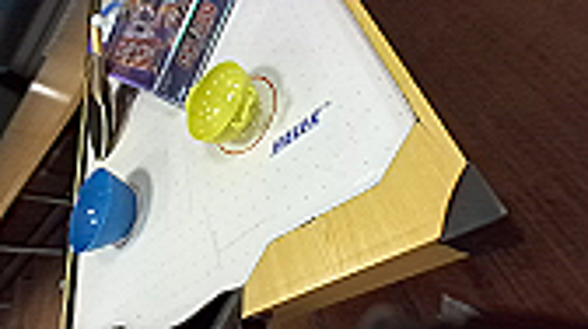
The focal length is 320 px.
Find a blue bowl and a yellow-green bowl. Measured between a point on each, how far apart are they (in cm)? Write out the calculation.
Blue bowl: pixel (92, 208), depth ≈ 63.2 cm
Yellow-green bowl: pixel (222, 99), depth ≈ 46.6 cm
Difference across the image ≈ 34.9 cm
Depth difference = 63.2 − 46.6 = 16.6 cm
Distance = √(difference across the image² + depth difference²) = √(34.9² + 16.6²) = 38.6 cm
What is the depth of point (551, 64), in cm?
87.5
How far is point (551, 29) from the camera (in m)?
0.896
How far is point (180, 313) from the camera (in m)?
0.427
